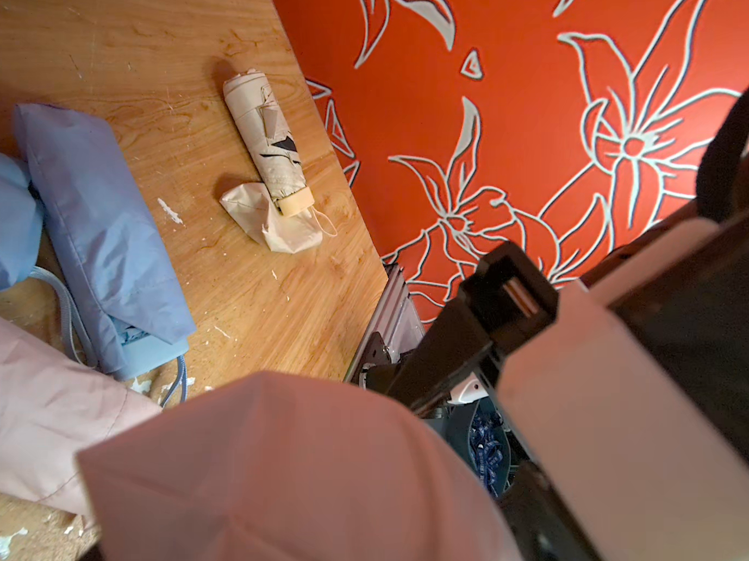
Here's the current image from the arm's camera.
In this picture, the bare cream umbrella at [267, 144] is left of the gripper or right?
Left.

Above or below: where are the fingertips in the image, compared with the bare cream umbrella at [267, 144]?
The fingertips appear below the bare cream umbrella at [267, 144] in the image.

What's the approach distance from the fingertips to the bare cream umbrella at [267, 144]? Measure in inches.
15.2 inches or so.

